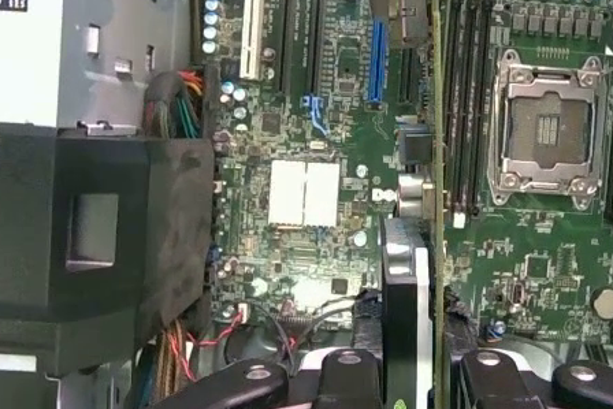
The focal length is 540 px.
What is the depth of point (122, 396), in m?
0.28
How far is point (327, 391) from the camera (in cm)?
9.2
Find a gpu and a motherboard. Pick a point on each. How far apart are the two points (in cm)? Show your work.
Gpu: at (412, 359), depth ≈ 12.9 cm
Motherboard: at (549, 270), depth ≈ 36.3 cm
Offset in the image plane ≈ 10.9 cm
Depth offset = 36.3 - 12.9 = 23.4 cm
Total distance = √(offset in the image plane² + depth offset²) = √(10.9² + 23.4²) = 25.8 cm
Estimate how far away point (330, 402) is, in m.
0.09
